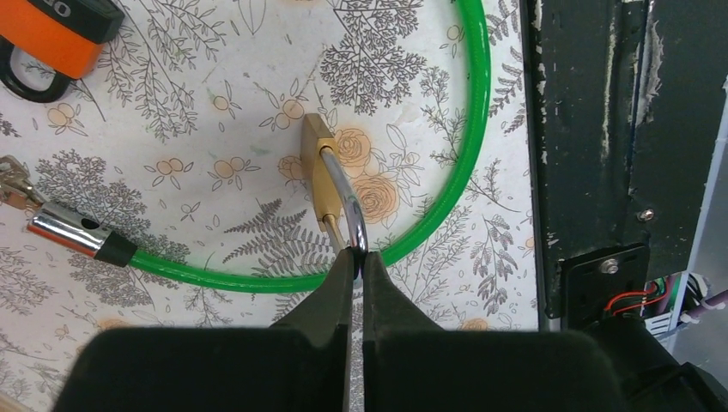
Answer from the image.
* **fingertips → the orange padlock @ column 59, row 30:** 18 centimetres
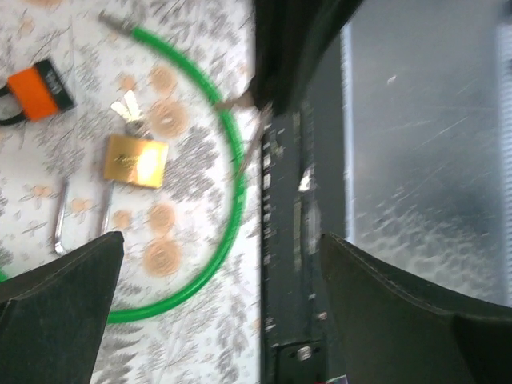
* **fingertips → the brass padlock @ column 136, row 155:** 21 centimetres
